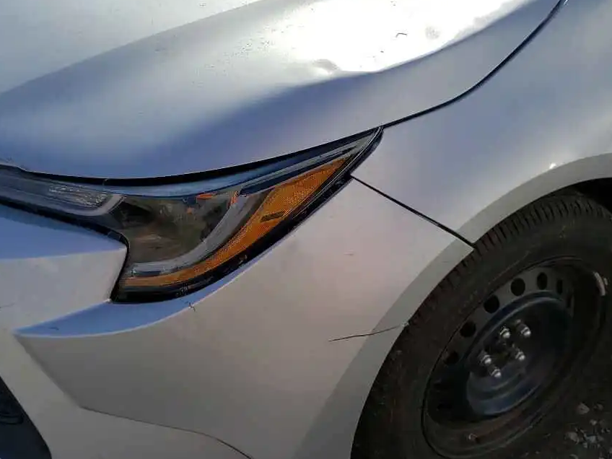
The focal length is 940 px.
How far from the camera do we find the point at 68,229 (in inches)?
64.6

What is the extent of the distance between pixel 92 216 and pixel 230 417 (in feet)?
1.45

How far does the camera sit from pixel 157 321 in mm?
1596

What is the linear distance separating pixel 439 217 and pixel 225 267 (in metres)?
0.39

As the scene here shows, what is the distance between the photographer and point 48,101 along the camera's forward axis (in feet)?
5.75

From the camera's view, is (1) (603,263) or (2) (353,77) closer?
(2) (353,77)

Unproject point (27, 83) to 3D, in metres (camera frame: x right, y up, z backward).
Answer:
(-0.52, 0.27, -1.80)

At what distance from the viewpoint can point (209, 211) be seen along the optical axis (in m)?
1.61

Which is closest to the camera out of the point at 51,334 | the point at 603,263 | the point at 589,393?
the point at 51,334

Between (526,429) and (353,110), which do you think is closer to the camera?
(353,110)

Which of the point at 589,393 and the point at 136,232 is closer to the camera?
the point at 136,232

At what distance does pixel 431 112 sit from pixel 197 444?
747mm

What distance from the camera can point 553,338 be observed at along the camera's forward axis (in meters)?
2.18

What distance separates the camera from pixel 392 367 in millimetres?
1822

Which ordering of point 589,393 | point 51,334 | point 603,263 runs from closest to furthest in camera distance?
1. point 51,334
2. point 603,263
3. point 589,393

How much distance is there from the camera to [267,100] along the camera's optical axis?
167 cm

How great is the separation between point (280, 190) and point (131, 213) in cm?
26

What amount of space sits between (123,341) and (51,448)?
0.32 meters

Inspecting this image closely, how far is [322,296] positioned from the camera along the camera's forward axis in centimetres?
165

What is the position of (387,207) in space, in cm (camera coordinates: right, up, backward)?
(14, 4, -165)

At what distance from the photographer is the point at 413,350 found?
1.82 meters

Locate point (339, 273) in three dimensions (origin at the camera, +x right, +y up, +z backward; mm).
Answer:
(59, -78, -1643)

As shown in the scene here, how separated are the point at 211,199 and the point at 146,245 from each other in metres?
0.14
